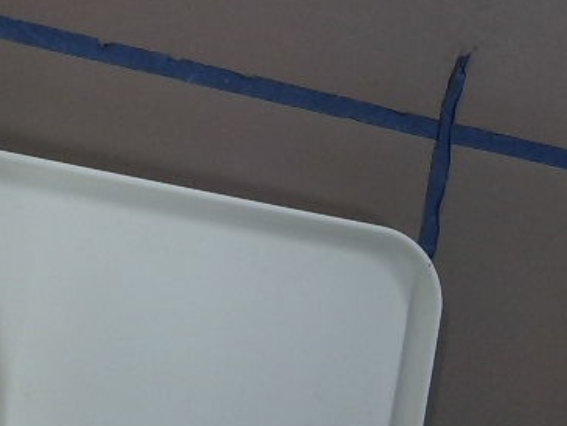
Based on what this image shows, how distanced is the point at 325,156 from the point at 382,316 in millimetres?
78

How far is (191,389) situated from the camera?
1.041 ft

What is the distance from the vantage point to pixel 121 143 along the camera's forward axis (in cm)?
31.0

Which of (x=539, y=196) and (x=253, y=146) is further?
(x=539, y=196)

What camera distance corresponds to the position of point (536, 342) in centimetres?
36.2

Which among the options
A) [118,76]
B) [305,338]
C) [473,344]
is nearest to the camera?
[118,76]

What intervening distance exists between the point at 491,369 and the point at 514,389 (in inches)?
0.63

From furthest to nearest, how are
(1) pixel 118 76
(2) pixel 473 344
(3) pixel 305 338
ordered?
(2) pixel 473 344
(3) pixel 305 338
(1) pixel 118 76

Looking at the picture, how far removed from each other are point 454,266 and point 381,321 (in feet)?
0.15

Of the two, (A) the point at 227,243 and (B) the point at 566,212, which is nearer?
(A) the point at 227,243

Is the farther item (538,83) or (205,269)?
(538,83)

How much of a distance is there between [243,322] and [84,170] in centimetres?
9.6

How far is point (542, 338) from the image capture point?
36.3cm

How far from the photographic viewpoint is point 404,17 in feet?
1.12

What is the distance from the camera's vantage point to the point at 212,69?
1.047 feet

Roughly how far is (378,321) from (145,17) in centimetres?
17.3

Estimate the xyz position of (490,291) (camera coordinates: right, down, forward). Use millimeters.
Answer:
(99, 37, 356)

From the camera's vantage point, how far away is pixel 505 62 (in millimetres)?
357

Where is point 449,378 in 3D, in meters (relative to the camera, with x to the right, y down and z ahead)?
(0.078, 0.078, 0.351)

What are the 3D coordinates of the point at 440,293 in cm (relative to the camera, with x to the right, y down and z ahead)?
(7.1, 3.6, 33.6)

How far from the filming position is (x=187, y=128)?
1.039 ft

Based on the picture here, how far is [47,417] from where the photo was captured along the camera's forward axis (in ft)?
0.99

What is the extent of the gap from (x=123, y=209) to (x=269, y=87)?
0.09 m
